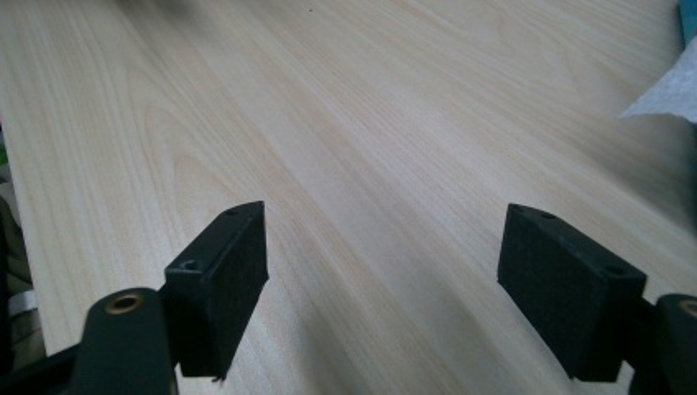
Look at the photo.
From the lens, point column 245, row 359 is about 4.5 in away.
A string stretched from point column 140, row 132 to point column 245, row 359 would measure 4.9 in.
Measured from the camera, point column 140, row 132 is 6.9 in away.
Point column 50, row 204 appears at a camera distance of 6.1 in.
